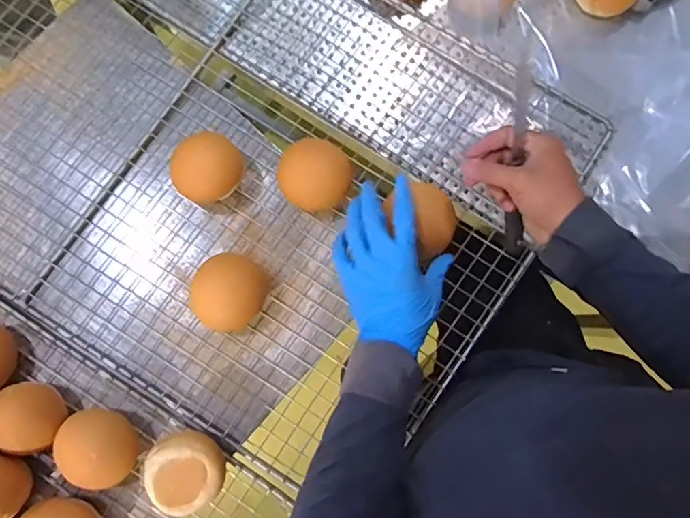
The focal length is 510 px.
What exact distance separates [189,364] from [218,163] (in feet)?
0.741

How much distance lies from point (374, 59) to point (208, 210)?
27.1 centimetres

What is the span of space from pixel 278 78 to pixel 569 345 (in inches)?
18.78

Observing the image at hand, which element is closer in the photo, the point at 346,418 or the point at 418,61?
the point at 346,418

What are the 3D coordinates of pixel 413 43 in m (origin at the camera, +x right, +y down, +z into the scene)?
(0.084, -0.264, 0.625)

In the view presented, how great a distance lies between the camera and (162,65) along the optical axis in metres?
0.604

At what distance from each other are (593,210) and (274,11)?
435 mm

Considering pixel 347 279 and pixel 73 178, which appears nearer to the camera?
pixel 347 279

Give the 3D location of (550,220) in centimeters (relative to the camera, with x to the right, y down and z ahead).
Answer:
(18.0, -3.4, 44.6)

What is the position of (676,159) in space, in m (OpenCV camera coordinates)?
(0.381, -0.115, 0.586)

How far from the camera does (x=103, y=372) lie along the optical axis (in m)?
0.562

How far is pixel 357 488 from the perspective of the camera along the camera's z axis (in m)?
0.399

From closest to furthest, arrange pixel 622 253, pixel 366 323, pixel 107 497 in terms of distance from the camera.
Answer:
pixel 622 253, pixel 366 323, pixel 107 497

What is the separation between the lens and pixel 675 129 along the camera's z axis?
0.595 meters

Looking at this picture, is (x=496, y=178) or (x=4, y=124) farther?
(x=4, y=124)

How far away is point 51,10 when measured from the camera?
93.3 cm

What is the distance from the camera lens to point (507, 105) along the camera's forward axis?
60.5 centimetres

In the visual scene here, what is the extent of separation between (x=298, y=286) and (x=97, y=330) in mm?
228

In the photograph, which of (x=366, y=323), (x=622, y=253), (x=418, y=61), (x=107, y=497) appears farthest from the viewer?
(x=418, y=61)

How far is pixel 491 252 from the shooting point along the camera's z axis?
56.5 centimetres

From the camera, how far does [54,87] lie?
0.603 meters

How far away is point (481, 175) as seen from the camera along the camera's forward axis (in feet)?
1.567

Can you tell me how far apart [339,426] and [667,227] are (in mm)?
433
